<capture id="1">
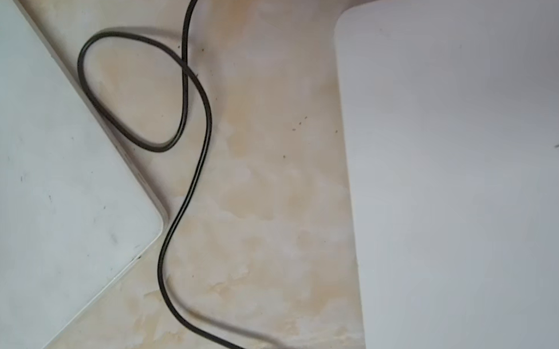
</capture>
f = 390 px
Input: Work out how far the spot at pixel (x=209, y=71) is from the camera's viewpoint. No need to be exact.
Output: roughly 23 cm
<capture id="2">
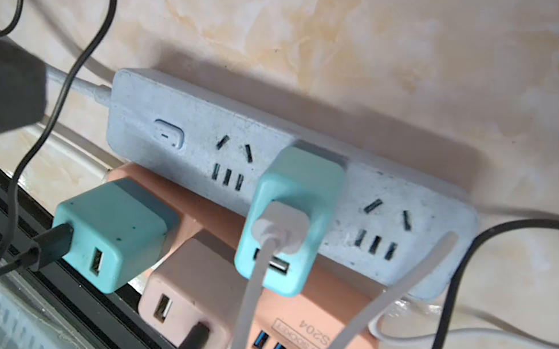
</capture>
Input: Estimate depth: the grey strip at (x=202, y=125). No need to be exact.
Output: roughly 18 cm
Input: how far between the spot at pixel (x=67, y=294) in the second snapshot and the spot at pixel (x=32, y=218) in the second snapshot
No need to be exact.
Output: roughly 6 cm
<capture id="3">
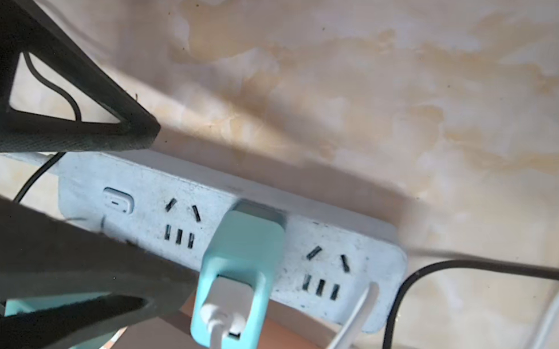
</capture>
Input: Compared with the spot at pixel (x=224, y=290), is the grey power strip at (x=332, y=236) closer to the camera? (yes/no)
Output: no
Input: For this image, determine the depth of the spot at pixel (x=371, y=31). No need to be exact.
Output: roughly 18 cm
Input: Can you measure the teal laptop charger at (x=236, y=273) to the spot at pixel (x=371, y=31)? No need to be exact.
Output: roughly 12 cm
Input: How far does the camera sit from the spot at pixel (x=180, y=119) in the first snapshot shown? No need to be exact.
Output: roughly 23 cm
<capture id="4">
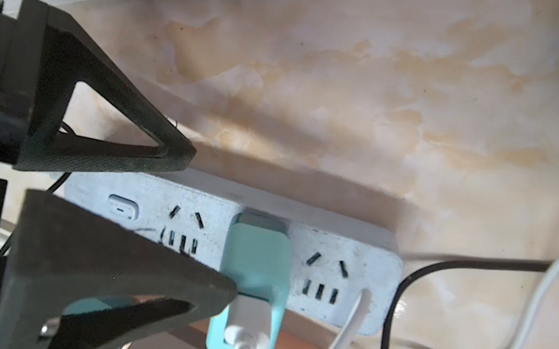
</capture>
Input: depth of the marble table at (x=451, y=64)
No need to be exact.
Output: roughly 18 cm
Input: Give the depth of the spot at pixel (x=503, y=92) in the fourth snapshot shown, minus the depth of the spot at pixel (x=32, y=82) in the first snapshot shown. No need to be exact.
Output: -6 cm
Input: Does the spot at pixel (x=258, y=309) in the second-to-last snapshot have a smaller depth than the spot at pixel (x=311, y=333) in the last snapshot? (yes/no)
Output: yes
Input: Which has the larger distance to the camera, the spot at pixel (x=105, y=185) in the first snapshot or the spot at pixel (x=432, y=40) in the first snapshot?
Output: the spot at pixel (x=105, y=185) in the first snapshot
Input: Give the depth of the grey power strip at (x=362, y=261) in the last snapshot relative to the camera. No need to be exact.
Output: roughly 18 cm
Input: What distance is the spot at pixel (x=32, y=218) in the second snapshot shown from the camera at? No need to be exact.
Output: roughly 27 cm
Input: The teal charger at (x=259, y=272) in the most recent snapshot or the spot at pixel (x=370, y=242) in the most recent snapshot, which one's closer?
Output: the teal charger at (x=259, y=272) in the most recent snapshot
